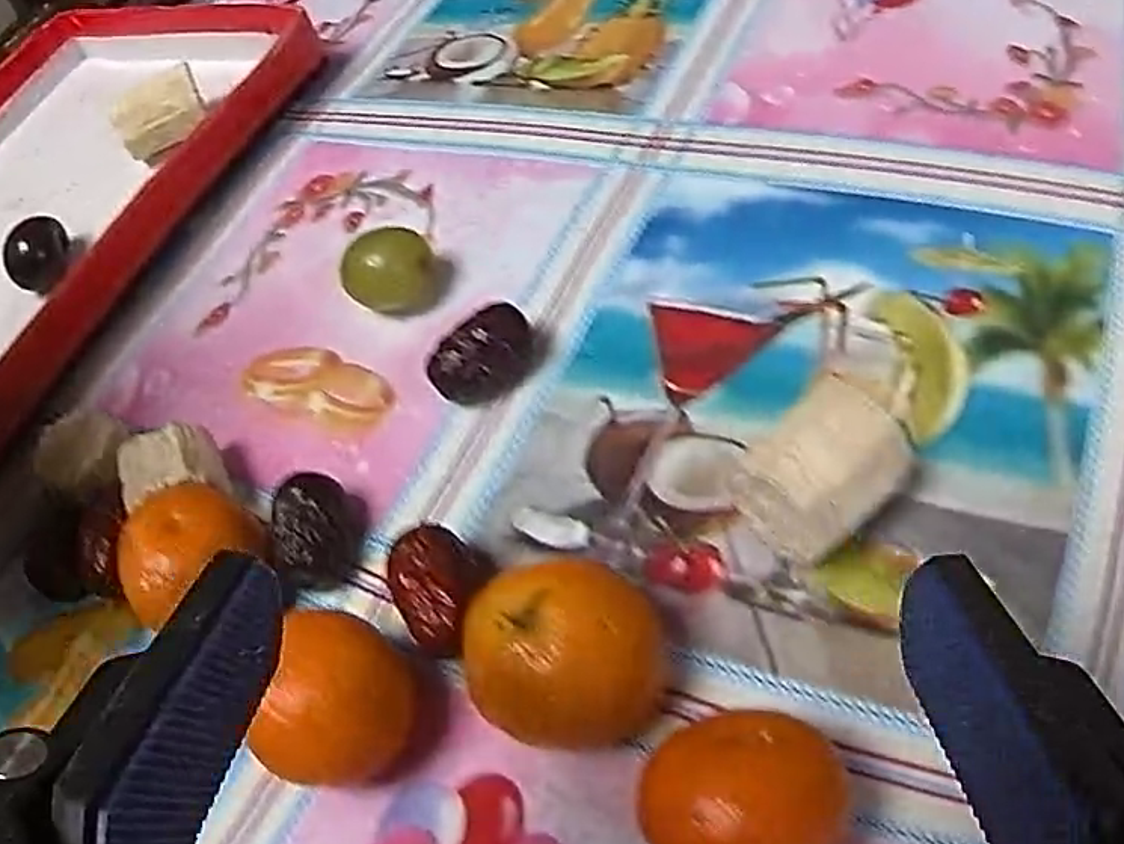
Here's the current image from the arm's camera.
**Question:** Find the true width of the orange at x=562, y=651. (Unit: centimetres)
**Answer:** 3.7 cm

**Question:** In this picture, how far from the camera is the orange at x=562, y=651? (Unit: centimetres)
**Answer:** 14.9 cm

